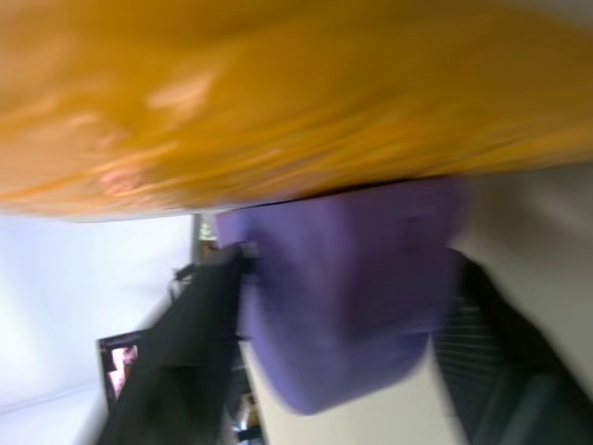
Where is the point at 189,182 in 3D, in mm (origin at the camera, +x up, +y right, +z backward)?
(7, -18, -63)

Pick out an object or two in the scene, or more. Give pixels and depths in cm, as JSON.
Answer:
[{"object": "purple block", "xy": [347, 306], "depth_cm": 6.7}]

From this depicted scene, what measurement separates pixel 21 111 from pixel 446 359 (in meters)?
0.084

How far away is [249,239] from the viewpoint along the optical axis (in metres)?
0.091

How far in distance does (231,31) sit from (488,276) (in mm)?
72

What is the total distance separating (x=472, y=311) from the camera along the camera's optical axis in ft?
0.232

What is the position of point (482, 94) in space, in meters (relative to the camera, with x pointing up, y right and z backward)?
(0.014, 0.020, -0.038)

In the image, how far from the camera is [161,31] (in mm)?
25

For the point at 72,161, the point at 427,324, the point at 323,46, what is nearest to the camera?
the point at 323,46

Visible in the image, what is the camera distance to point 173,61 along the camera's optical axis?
0.093 feet

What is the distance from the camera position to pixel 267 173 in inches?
2.36

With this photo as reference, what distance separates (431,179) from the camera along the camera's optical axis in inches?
2.55

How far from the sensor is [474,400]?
0.231 feet

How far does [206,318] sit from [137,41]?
0.182 feet

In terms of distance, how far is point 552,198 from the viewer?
8.2 cm

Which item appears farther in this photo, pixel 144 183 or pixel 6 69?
pixel 144 183

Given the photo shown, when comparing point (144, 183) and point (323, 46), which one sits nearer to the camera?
point (323, 46)

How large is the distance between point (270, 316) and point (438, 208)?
0.048 m
